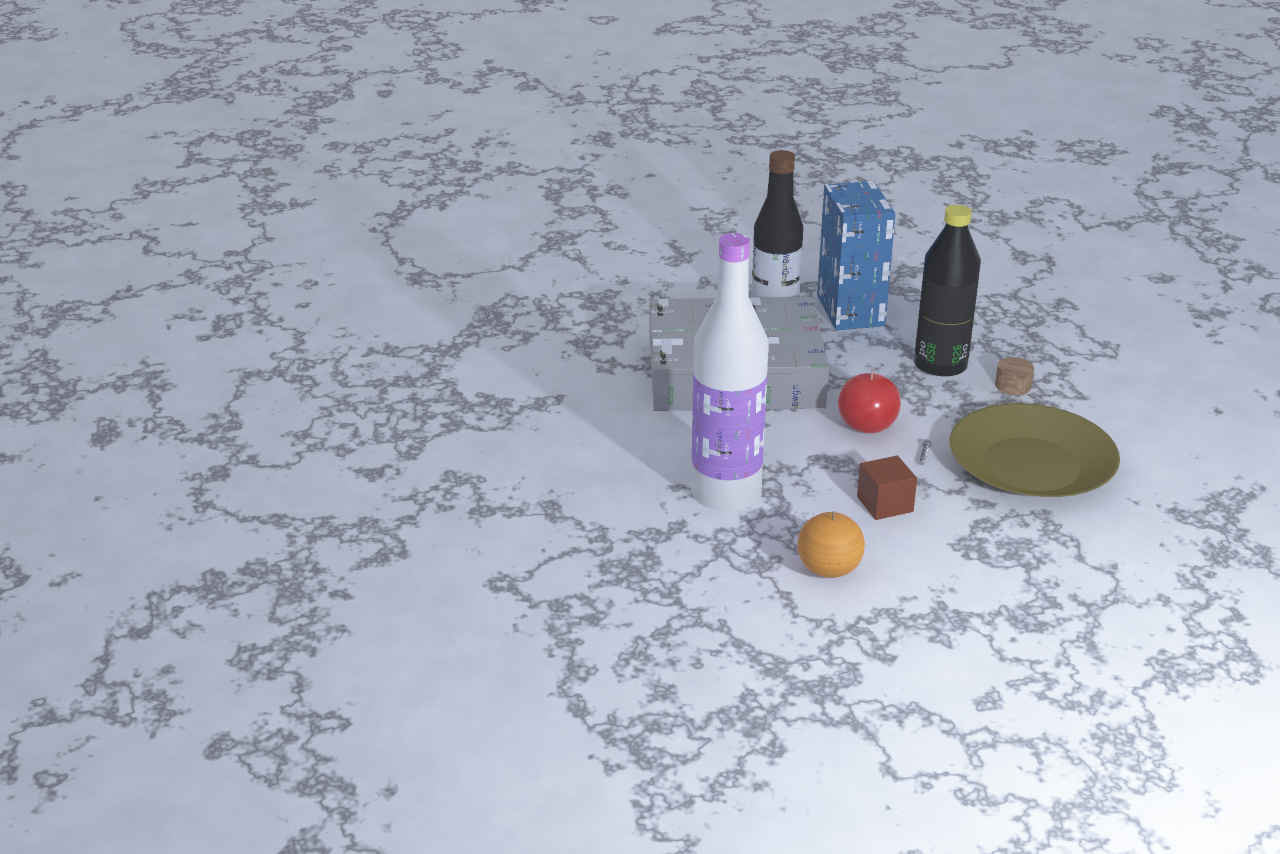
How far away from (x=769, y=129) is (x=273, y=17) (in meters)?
1.029

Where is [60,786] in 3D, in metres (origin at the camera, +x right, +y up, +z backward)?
(-0.497, -0.308, -1.391)

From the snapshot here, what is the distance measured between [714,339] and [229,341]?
2.325ft

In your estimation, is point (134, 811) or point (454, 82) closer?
point (134, 811)

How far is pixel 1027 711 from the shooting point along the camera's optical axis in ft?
4.806

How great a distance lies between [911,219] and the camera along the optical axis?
2298 millimetres

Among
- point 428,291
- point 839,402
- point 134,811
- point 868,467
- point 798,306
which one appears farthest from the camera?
point 428,291

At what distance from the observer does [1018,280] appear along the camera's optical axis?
2.146 meters

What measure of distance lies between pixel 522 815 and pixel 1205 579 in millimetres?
734

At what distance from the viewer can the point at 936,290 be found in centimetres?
188.9

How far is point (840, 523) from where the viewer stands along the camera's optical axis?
1.600m

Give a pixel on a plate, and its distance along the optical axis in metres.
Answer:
(1034, 450), 1.806 metres

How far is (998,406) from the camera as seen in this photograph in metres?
1.845

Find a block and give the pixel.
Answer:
[886, 487]

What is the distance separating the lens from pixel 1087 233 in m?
2.260

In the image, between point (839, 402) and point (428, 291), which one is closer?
point (839, 402)

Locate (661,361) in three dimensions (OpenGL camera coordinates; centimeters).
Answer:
(2.5, 7.5, -186.5)

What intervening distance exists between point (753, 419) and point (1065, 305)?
62.3 centimetres

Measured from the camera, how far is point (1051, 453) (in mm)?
1801
